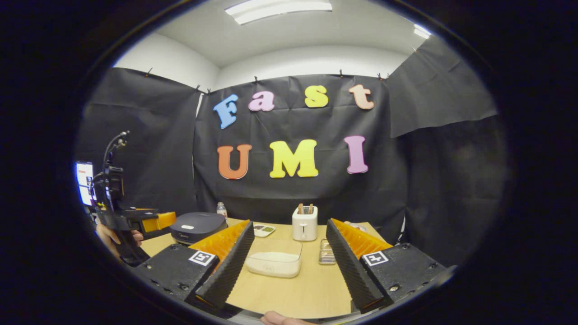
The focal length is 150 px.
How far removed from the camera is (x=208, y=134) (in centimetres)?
118.9

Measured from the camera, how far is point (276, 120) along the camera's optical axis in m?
1.144

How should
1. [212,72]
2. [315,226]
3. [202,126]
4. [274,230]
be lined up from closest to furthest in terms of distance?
[315,226] → [274,230] → [202,126] → [212,72]

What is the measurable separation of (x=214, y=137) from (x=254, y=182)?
611 millimetres

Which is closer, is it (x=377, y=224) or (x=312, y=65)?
(x=377, y=224)

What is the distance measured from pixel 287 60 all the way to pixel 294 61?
0.352ft

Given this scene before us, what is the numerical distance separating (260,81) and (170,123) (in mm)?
984

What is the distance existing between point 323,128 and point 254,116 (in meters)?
0.596

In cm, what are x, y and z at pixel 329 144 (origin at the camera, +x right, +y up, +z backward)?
(30.1, 17.9, -105.7)

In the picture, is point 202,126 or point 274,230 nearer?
point 274,230

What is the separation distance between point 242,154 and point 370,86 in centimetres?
141.4

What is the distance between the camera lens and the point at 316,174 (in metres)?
1.044

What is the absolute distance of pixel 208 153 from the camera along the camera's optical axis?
1.173m

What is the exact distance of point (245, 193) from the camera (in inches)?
43.58

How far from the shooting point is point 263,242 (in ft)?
2.023

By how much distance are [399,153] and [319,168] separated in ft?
2.255

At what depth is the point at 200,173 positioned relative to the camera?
1.158 meters

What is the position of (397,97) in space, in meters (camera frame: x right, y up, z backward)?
(0.960, 0.689, -0.892)

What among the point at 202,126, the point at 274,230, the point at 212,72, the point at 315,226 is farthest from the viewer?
the point at 212,72

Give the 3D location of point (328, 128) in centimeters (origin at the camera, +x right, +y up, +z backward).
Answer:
(30.5, 32.6, -107.5)

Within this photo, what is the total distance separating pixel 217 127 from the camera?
46.97 inches

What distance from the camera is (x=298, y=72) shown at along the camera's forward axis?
4.114 feet

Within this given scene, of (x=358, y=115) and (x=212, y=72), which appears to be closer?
(x=358, y=115)
